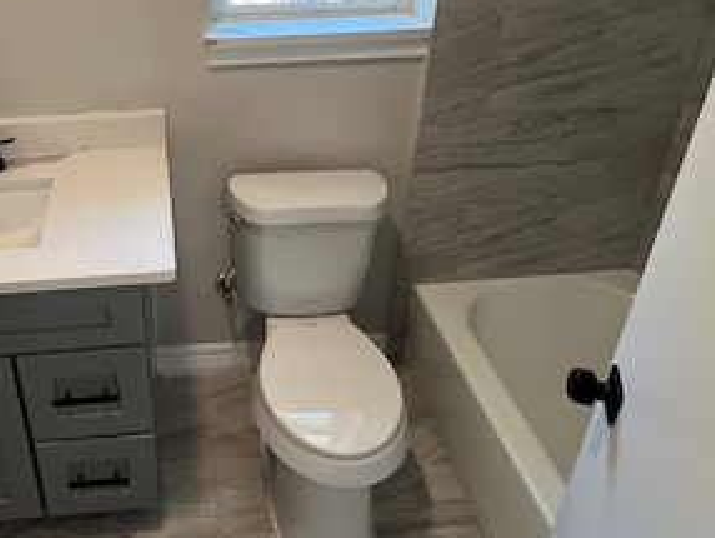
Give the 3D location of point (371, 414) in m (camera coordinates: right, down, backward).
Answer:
(0.00, 0.29, -1.48)

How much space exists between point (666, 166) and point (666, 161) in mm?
15

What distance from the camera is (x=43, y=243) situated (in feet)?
3.94

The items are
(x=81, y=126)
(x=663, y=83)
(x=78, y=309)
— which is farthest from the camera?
(x=663, y=83)

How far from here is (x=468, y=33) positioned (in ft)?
5.31

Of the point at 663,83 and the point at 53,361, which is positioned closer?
the point at 53,361

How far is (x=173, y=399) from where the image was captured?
6.45 ft

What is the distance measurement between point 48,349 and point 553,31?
1.40 meters

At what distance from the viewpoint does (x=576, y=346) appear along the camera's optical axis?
7.15 ft

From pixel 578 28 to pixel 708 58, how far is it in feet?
1.16

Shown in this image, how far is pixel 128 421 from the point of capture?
1413 mm

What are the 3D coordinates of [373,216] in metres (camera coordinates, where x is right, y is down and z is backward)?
(0.02, -0.14, -1.65)

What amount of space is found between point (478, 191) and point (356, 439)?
0.82 meters

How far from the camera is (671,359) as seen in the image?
0.82 meters

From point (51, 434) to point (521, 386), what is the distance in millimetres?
1319

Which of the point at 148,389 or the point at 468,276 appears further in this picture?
the point at 468,276

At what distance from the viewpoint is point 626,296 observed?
6.99 ft

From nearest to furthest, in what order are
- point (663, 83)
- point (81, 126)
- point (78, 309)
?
1. point (78, 309)
2. point (81, 126)
3. point (663, 83)

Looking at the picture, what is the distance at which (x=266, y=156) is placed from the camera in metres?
1.70

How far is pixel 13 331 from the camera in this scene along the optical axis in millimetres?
1191

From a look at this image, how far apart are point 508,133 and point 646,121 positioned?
1.19 ft

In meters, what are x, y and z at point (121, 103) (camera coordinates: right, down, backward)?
(-0.60, -0.41, -1.50)

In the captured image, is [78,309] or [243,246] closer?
[78,309]
